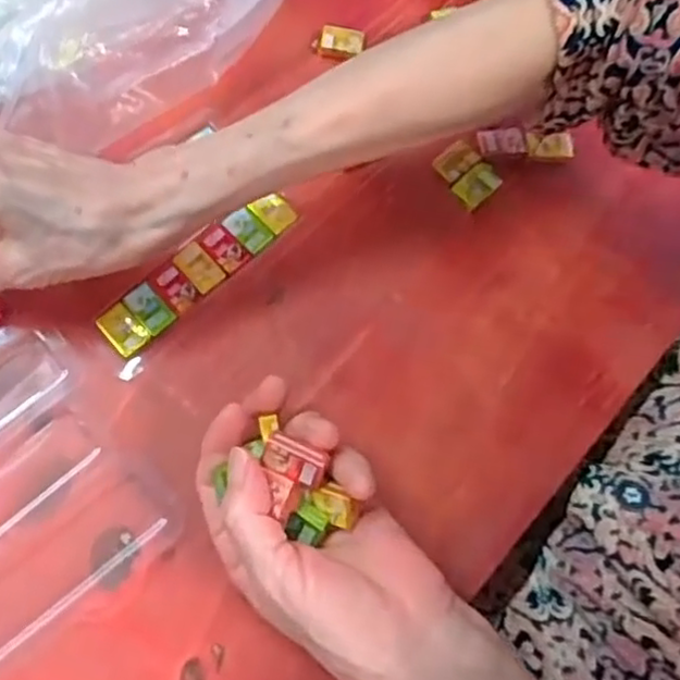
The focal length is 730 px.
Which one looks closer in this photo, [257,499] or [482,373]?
[257,499]

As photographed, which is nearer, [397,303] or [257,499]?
[257,499]

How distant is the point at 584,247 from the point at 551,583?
0.598 feet

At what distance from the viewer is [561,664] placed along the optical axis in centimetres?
43.1

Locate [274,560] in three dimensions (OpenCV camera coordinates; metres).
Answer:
(-0.027, 0.082, 0.286)

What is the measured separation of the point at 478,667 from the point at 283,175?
0.206 m

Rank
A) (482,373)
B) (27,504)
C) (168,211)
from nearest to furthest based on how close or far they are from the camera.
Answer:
(168,211) < (27,504) < (482,373)

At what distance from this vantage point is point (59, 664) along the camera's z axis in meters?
0.319

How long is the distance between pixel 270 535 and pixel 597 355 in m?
0.209

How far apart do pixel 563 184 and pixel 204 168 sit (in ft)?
0.733

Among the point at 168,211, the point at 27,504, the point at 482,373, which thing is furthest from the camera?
the point at 482,373

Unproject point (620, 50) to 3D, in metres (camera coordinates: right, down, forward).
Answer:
(0.110, -0.118, 0.310)

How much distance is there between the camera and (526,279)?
1.360ft

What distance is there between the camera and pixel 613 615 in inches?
15.92

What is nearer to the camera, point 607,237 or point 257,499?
point 257,499

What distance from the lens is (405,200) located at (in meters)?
0.411

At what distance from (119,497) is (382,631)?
0.432ft

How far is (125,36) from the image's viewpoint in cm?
36.3

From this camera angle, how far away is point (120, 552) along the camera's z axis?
1.094 ft

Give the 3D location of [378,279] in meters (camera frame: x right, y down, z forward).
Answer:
(0.017, -0.034, 0.395)

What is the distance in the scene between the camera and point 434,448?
379 millimetres

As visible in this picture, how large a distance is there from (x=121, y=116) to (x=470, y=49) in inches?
7.67

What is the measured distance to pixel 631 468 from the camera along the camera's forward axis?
0.414m
